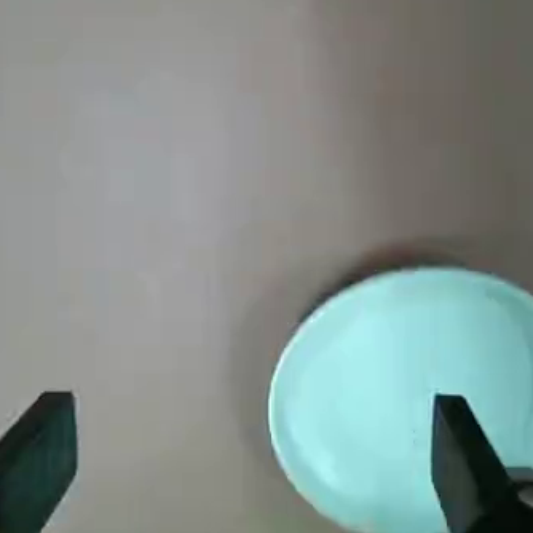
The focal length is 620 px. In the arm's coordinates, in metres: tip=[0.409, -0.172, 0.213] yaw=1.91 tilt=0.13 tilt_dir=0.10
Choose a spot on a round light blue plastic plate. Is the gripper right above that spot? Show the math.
Round light blue plastic plate: pixel (406, 337)
Going straight down, the gripper lands at: (293, 196)
Error right in the picture ≈ 0.070 m
Error up in the picture ≈ -0.088 m
Picture right, in the arm's axes = (cos(yaw), sin(yaw)) = (cos(1.91), sin(1.91)) = (-0.333, 0.943)
Picture up, in the arm's axes = (-sin(yaw), cos(yaw)) = (-0.943, -0.333)
Move = error right × picture right + error up × picture up = 0.070 × (-0.333, 0.943) + (-0.088) × (-0.943, -0.333) = (0.060, 0.095) m
Target = tip + move = (0.409, -0.172) + (0.060, 0.095) = (0.469, -0.077) m
Distance to move = √(0.060² + 0.095²) = 0.112 m
Lined up (within 0.02 m)? 0.112 ≥ 0.02, so no
